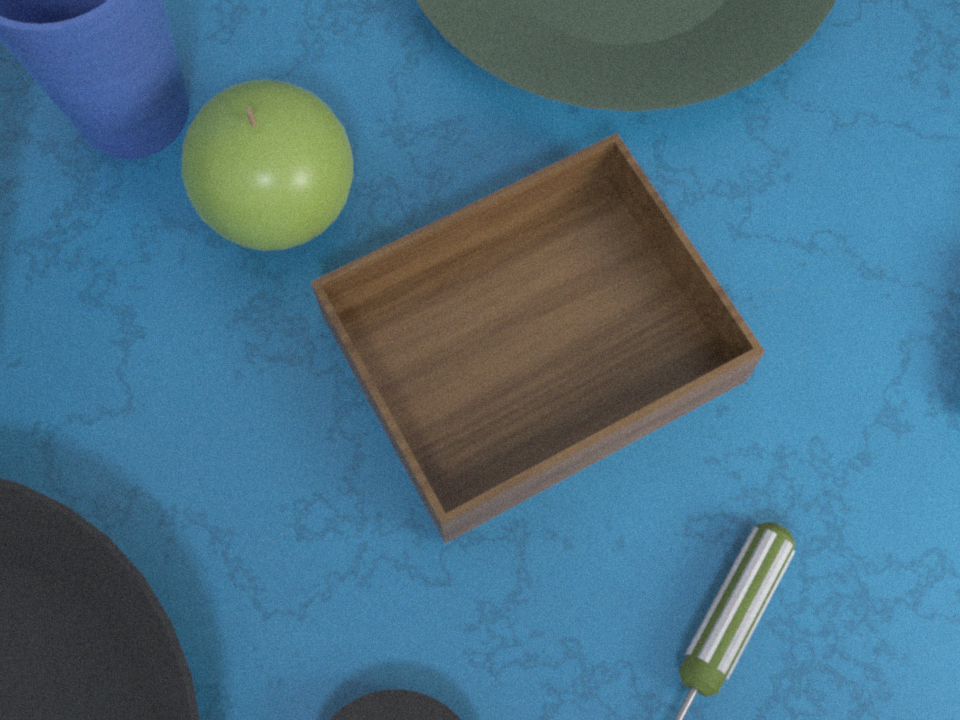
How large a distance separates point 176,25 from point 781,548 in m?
0.377

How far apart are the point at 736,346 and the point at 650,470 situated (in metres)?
0.063

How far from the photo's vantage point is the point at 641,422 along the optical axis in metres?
0.469

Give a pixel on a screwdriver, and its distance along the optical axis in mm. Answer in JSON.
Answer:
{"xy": [735, 611], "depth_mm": 453}

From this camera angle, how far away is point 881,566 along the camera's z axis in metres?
0.476

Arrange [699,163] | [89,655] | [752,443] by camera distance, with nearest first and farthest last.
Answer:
[89,655] → [752,443] → [699,163]

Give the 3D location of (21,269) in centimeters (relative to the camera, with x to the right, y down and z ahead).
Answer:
(-20.8, -4.1, 52.5)

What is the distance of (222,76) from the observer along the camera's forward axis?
56.1cm

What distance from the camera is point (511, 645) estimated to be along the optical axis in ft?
1.529

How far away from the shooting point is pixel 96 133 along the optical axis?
52.1cm

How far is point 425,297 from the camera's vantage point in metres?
0.516

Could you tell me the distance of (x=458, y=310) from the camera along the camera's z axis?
0.514 meters

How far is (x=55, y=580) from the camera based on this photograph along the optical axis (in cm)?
47.1

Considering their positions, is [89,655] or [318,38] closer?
[89,655]

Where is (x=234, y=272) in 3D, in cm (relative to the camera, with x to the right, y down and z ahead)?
(-11.1, -4.0, 52.4)

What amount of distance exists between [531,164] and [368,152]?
0.077 m

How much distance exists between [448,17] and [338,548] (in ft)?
0.834

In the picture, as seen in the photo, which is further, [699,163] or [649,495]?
[699,163]
